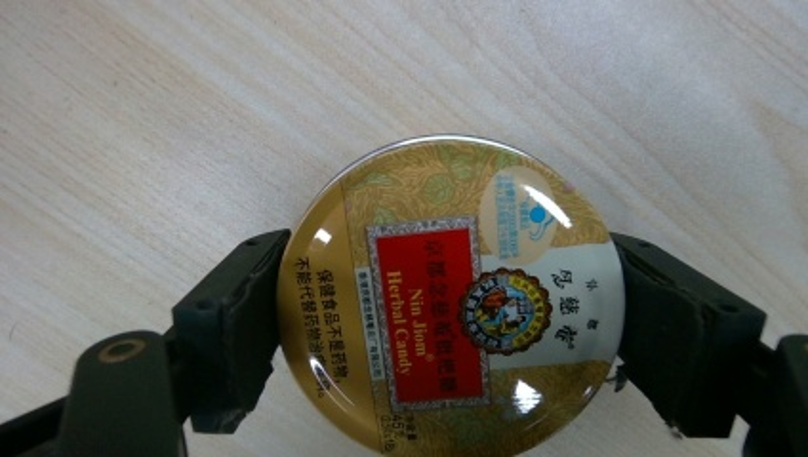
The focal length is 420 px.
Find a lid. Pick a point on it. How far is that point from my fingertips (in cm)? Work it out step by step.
Where the fingertips would meet: at (436, 252), depth ≈ 11.2 cm
Lid: at (450, 284), depth ≈ 6.9 cm
Forward = object depth - fingertip depth = 6.9 - 11.2 = -4.3 cm
Right of the fingertips ≈ -0.1 cm
Down from the fingertips ≈ 0.3 cm
Distance = √(forward² + right² + down²) = √((-4.3)² + (-0.1)² + 0.3²) = 4.3 cm
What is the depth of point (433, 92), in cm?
9.7
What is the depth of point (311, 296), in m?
0.07
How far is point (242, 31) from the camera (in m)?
0.10
